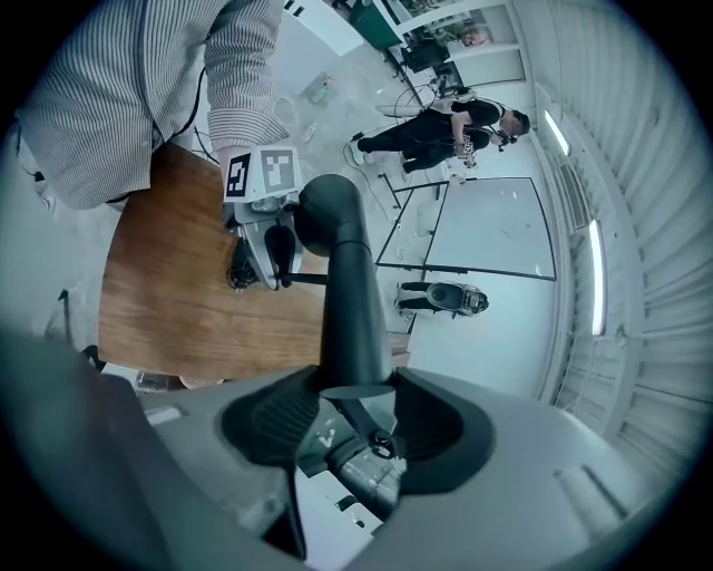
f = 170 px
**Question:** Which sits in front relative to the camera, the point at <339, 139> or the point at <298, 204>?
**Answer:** the point at <298, 204>

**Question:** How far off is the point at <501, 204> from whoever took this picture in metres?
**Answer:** 1.12 m

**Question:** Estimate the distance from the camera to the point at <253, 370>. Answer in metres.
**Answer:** 0.50 m

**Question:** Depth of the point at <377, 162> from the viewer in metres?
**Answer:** 2.06 m

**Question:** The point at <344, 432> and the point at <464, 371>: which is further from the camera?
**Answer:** the point at <464, 371>

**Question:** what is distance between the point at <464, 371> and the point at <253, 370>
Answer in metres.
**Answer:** 3.24 m

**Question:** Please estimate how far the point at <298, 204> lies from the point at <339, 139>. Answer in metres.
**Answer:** 2.06 m

